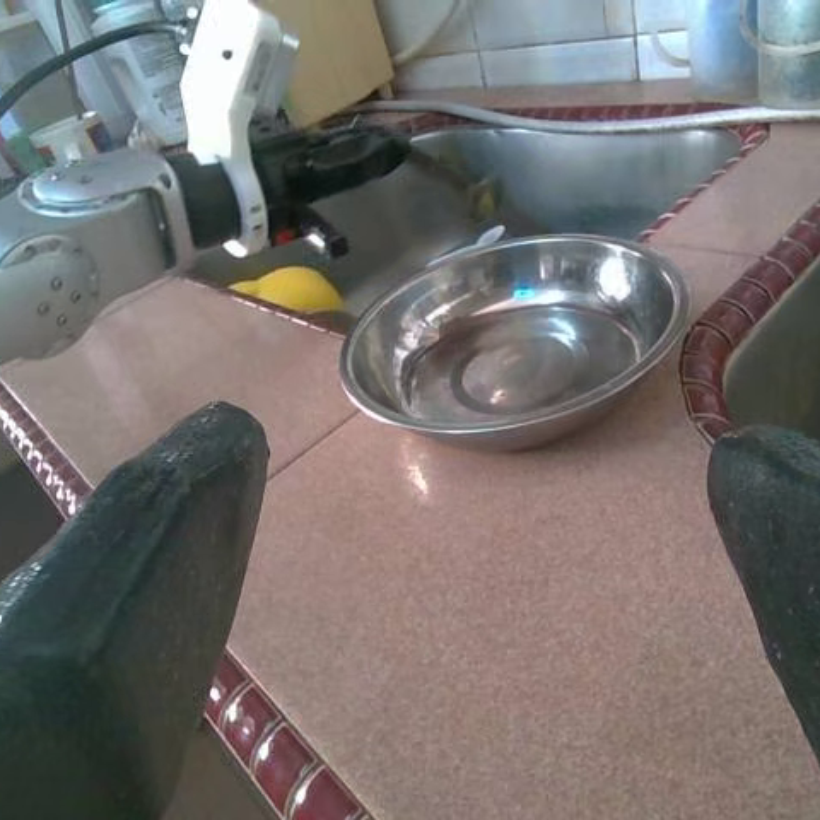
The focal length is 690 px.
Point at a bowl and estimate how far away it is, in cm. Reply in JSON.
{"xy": [509, 342], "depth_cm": 32.7}
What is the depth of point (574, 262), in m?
0.324
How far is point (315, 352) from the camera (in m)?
0.378
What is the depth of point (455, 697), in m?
0.193
